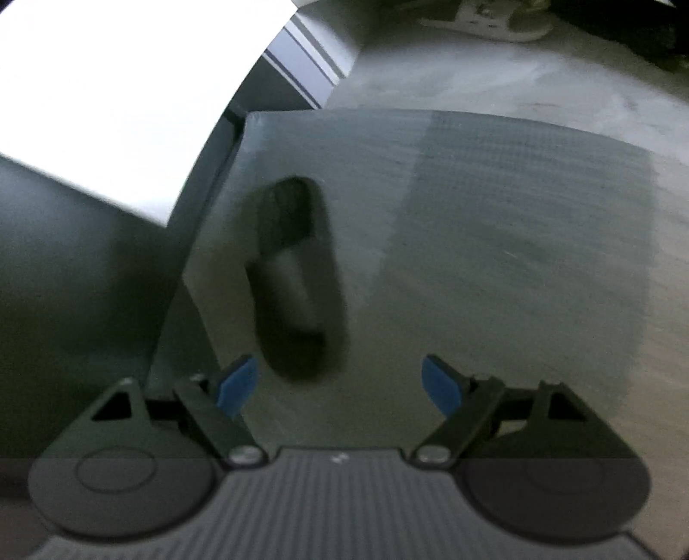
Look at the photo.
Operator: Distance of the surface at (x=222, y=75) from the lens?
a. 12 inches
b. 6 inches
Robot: a.
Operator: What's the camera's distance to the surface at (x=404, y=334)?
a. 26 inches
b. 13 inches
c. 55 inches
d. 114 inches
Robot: b.
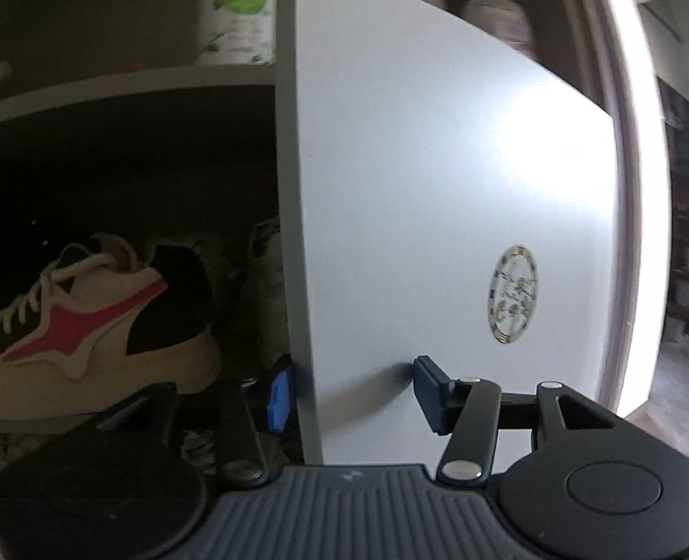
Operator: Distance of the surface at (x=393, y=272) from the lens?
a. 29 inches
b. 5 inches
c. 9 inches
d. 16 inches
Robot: b.
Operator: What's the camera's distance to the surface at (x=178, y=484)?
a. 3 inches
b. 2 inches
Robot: b.
